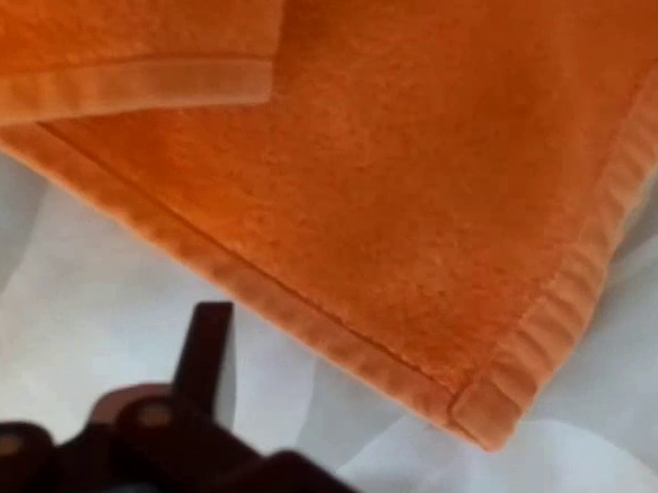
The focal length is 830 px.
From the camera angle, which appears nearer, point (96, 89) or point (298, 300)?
point (96, 89)

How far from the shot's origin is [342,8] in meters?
0.173

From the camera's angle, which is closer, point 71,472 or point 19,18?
point 71,472

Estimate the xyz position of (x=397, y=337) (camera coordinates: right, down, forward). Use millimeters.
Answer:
(15, 20, 178)

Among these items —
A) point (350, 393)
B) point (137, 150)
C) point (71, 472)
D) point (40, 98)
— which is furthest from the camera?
point (350, 393)

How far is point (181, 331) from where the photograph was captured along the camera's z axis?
0.587ft

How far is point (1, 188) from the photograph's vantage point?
0.550ft

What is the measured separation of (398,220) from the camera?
178mm

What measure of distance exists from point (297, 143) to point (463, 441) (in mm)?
82

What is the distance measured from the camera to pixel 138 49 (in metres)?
0.138

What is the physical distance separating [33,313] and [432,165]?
0.295 feet

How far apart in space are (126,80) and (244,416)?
0.269 feet

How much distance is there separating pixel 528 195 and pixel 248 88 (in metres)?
0.067

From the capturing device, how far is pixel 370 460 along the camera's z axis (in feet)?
0.632

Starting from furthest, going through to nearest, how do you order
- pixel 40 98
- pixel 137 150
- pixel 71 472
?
pixel 137 150 → pixel 40 98 → pixel 71 472

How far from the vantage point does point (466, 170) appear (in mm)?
179

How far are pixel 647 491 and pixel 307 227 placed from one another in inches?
4.50

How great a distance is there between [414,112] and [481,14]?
25 millimetres

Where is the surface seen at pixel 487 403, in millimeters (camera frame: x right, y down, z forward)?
(33, 33, 177)

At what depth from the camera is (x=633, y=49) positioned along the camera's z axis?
0.183m

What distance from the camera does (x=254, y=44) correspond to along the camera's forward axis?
151 mm

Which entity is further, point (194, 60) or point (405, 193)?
point (405, 193)

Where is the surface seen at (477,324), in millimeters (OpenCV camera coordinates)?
(32, 17, 179)
